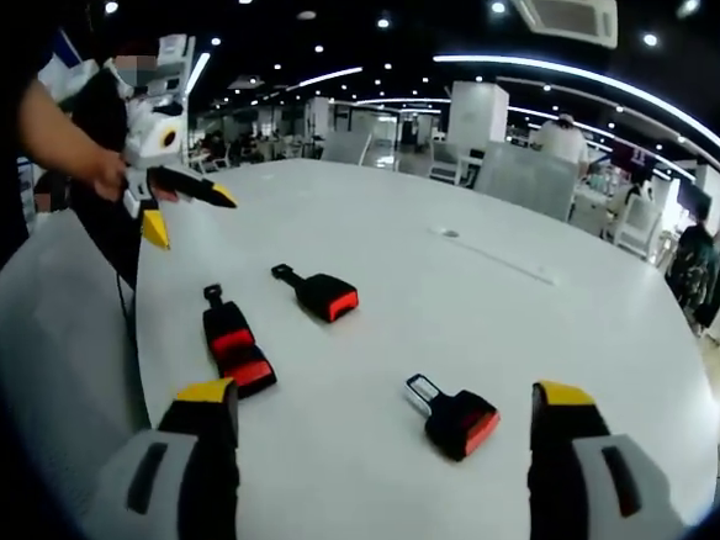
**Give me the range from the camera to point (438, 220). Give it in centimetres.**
65.2cm

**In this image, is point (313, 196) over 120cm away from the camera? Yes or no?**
No

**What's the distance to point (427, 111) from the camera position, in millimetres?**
5444mm

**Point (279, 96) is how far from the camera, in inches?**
226.1in

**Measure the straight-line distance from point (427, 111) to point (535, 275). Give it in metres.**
6.522m

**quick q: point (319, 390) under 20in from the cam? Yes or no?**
Yes

